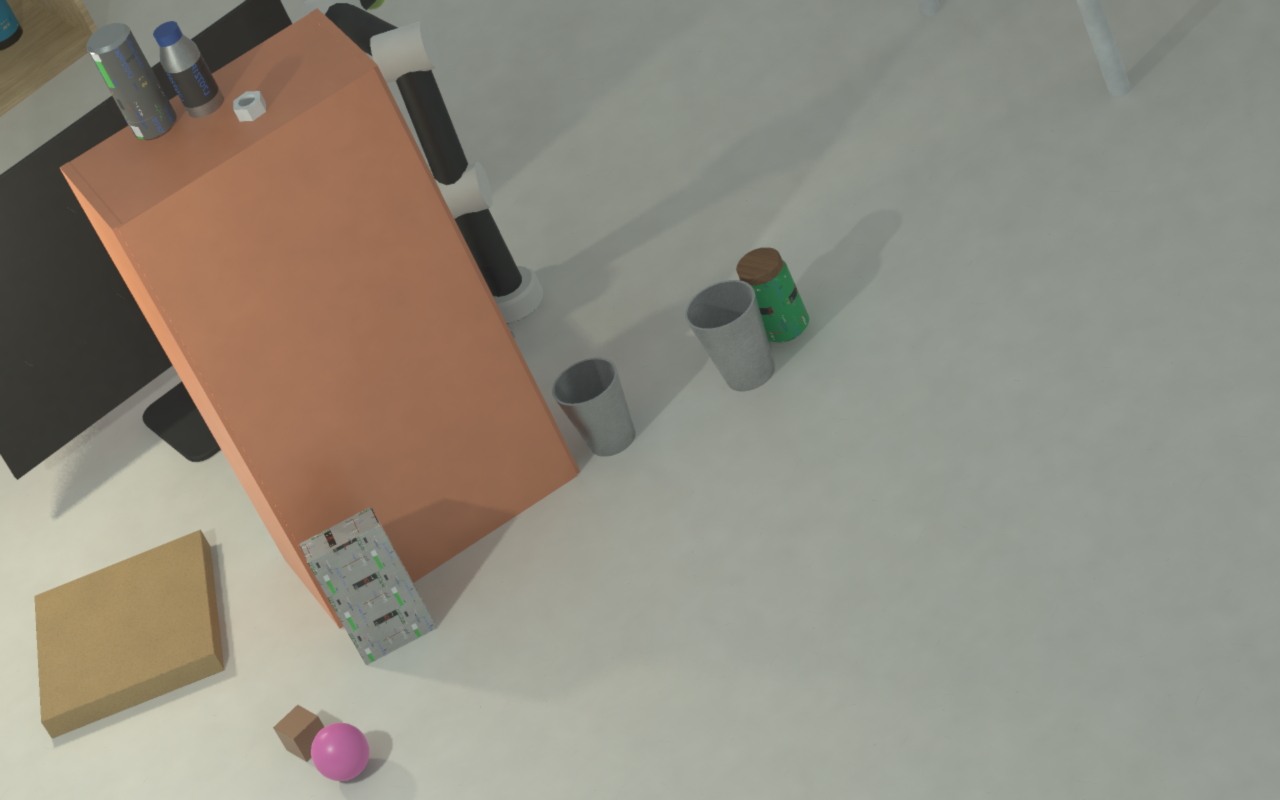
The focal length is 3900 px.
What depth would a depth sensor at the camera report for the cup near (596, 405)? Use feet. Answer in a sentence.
The distance between the camera and the cup near (596, 405) comes out to 15.4 feet.

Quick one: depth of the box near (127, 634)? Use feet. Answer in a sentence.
The distance from the camera to the box near (127, 634) is 15.6 feet.

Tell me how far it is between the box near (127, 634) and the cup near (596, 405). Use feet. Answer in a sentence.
The real-world distance between the box near (127, 634) and the cup near (596, 405) is approximately 2.1 feet.

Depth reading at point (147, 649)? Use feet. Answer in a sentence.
Relative to the camera, point (147, 649) sits at a depth of 15.5 feet.

